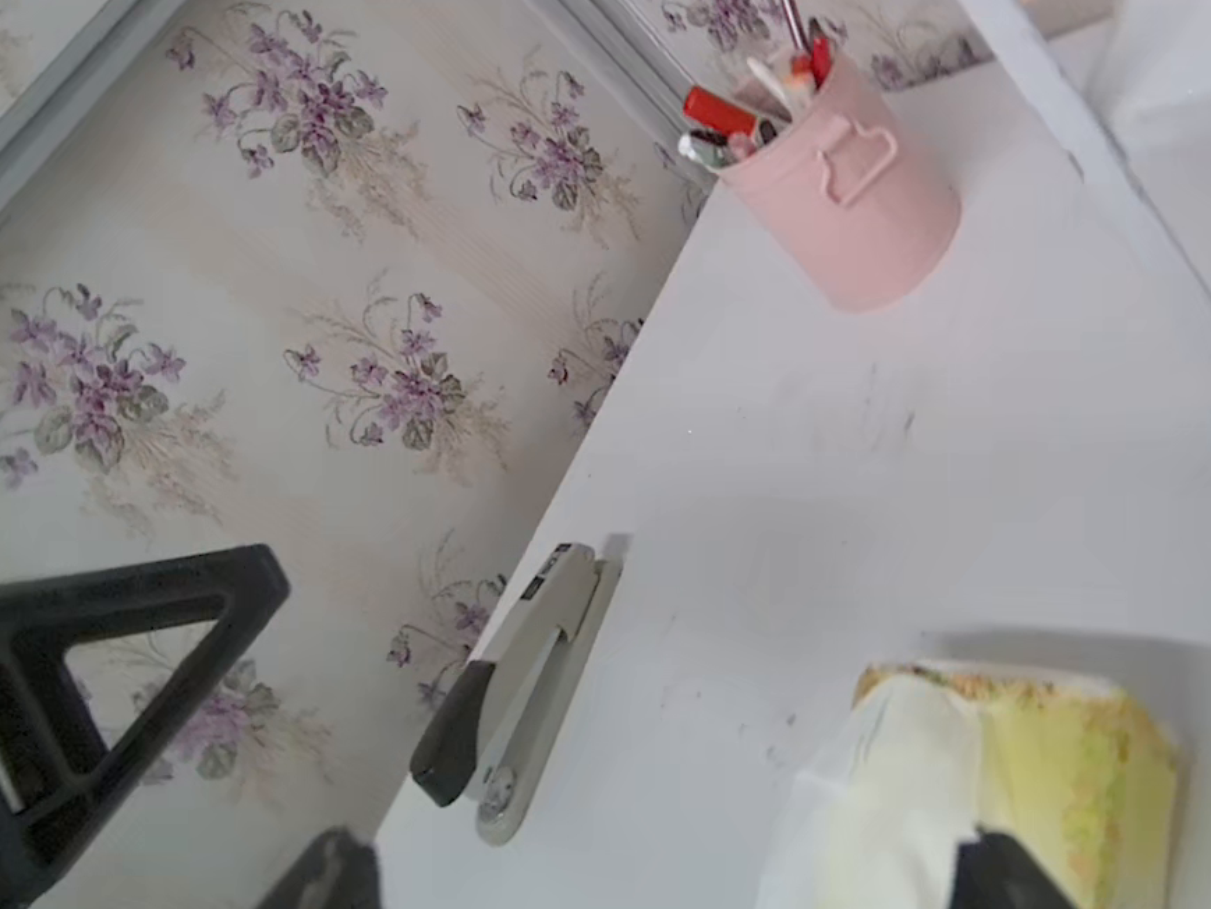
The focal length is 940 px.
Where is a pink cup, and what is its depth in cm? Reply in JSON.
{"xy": [845, 191], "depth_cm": 49.1}
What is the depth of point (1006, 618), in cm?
35.5
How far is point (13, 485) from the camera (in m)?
0.55
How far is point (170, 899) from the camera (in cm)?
58.0
